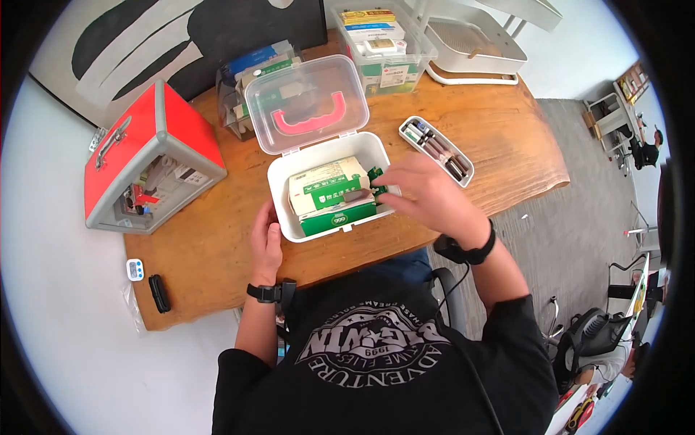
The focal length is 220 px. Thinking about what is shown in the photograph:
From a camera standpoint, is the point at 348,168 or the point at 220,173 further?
the point at 220,173

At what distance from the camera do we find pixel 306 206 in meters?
0.401

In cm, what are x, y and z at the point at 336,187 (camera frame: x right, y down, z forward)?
(0.0, -4.5, 39.4)

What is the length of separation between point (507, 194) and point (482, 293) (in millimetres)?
310

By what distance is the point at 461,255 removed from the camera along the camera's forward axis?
31.0cm

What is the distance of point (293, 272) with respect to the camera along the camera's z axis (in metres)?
0.469

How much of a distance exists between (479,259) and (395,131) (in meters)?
0.354

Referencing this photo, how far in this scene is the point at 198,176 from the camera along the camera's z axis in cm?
43.7

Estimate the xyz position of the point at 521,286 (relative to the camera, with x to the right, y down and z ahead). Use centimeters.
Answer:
(32.5, 12.9, 27.1)

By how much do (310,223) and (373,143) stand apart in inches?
7.41

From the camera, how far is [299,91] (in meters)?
0.404

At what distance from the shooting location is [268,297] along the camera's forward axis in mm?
410

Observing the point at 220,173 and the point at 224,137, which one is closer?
the point at 220,173

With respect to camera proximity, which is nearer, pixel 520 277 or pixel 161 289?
pixel 520 277

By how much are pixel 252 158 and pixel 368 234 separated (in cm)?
33.0

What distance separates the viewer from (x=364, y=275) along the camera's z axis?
574 millimetres

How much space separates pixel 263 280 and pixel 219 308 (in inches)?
7.48

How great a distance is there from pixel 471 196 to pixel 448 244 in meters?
0.234

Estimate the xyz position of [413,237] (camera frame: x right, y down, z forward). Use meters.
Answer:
(0.170, 0.055, 0.472)

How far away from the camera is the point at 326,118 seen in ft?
1.370

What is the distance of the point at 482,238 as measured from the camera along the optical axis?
27.1 centimetres
